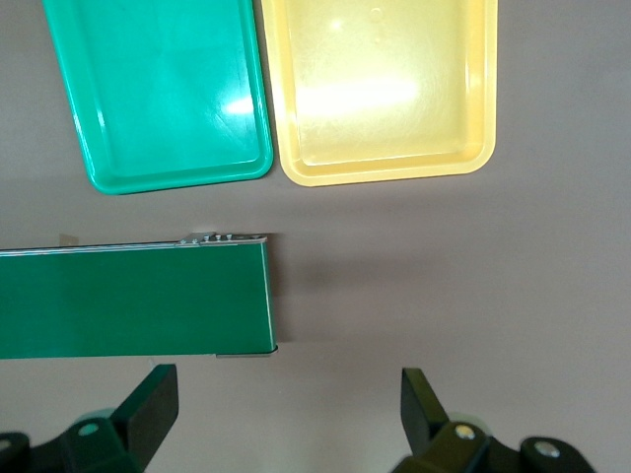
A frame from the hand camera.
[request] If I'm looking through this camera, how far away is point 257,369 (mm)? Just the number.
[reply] 590
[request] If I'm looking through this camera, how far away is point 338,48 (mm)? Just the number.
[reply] 470
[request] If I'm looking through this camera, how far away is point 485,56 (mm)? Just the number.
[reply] 441
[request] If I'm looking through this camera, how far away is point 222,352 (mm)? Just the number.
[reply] 506
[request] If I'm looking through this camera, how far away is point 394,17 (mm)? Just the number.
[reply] 458
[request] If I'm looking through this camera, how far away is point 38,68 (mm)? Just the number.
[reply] 500
